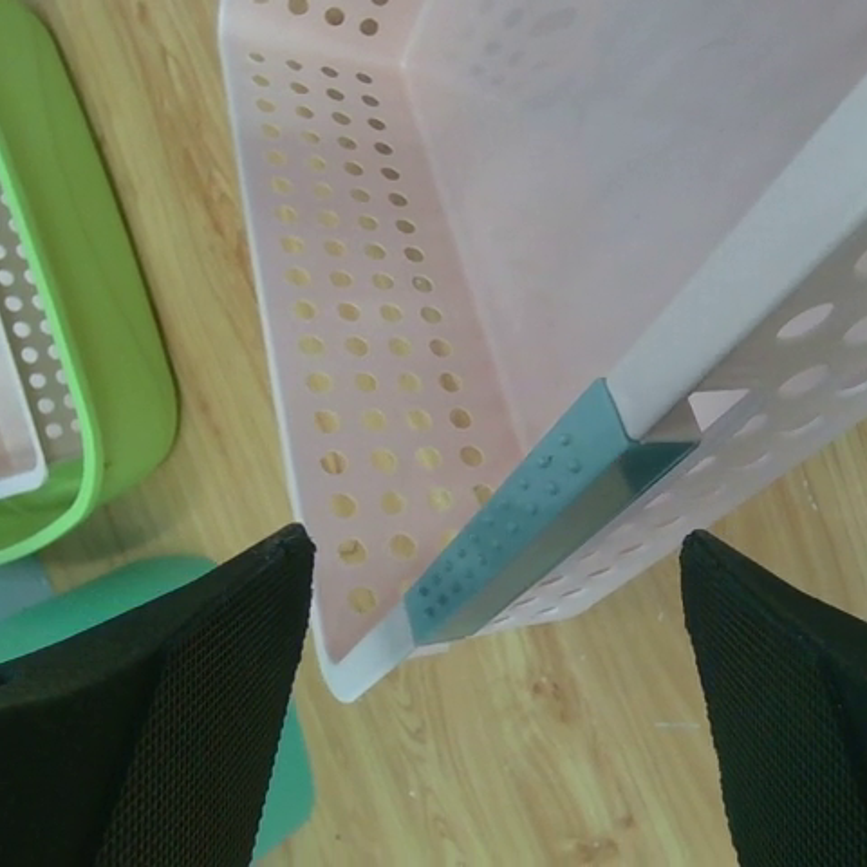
In 3D, how far are the fingertips from the white container @ (645, 224)?
a) 6.9 cm
b) 11.0 cm
c) 4.3 cm
d) 2.7 cm
Answer: b
